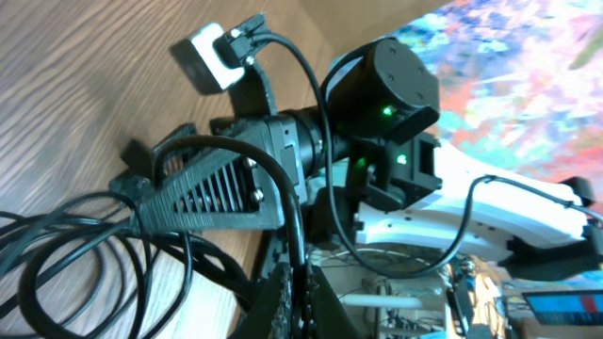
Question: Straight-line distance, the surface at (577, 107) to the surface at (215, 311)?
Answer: Around 42.8 inches.

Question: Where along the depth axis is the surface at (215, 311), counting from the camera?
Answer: Around 16.7 inches.

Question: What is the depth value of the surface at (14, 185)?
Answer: Around 11.3 inches.

